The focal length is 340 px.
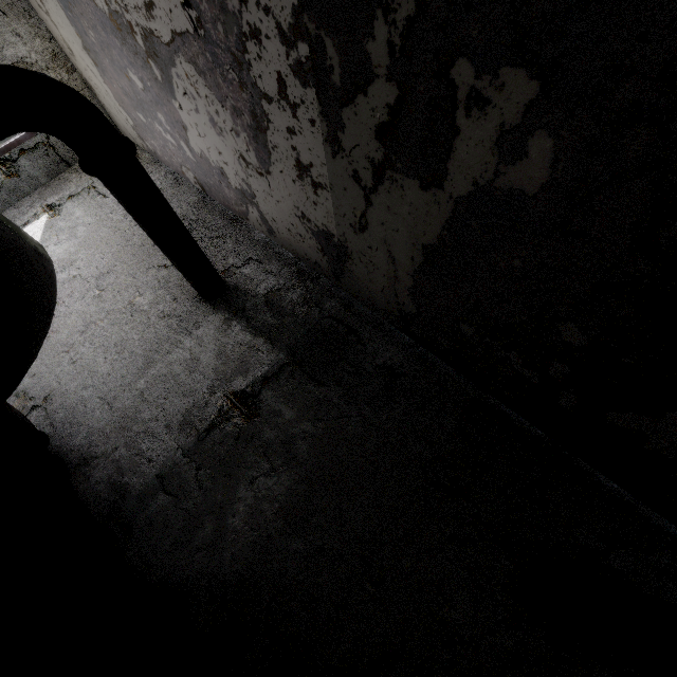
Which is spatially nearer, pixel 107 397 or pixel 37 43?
pixel 107 397

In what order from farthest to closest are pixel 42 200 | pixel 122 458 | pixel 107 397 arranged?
pixel 42 200 > pixel 107 397 > pixel 122 458

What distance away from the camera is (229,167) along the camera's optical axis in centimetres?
649

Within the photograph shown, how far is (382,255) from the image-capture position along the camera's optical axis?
195 inches

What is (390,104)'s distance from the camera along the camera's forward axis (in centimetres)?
301

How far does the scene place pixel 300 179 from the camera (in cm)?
498

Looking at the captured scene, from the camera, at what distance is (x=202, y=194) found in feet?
28.5

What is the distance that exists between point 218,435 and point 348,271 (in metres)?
3.74

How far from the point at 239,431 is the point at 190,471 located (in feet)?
3.34

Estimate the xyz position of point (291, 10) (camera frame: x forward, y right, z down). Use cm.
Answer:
(302, -42, -293)

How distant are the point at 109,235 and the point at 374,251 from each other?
7190 millimetres

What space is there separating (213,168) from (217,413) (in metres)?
5.02

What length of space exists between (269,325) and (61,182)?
315 inches

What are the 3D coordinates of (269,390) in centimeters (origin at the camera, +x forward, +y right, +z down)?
(625, -128, 97)

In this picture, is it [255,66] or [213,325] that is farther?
[213,325]

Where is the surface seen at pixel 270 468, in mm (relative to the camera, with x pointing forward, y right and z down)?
(5672, -1143, 2171)

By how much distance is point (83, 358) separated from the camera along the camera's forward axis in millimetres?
6957

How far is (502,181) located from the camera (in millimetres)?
2807

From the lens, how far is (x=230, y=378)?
6.44m

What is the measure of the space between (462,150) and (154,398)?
6370mm

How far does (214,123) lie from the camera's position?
5.59m

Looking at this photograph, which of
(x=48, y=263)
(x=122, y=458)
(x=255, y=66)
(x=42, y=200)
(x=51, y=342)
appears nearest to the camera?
(x=255, y=66)
